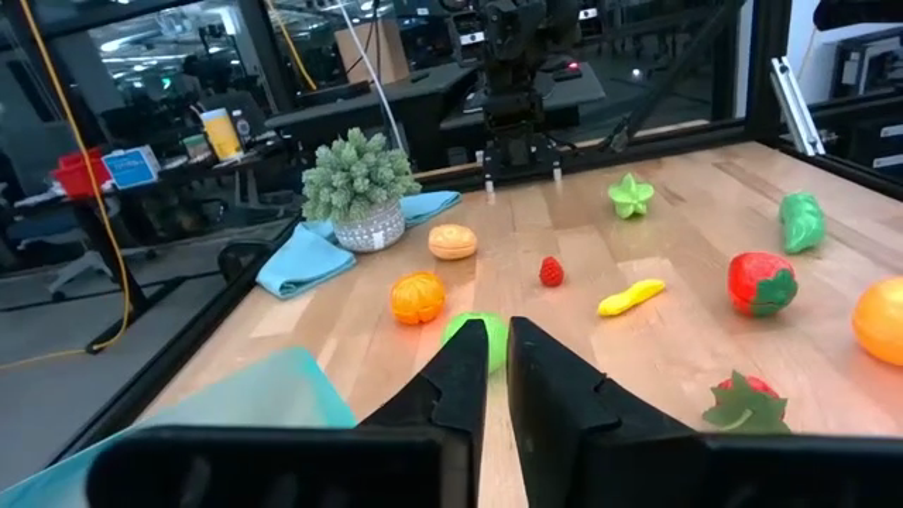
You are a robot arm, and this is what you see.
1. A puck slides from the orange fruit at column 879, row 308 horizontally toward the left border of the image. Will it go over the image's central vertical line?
Yes
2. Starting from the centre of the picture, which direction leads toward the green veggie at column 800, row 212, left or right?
Right
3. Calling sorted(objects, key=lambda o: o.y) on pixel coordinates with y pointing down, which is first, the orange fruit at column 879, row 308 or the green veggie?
The green veggie
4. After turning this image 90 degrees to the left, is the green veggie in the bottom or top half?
Top
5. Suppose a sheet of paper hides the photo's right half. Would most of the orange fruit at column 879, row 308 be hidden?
Yes
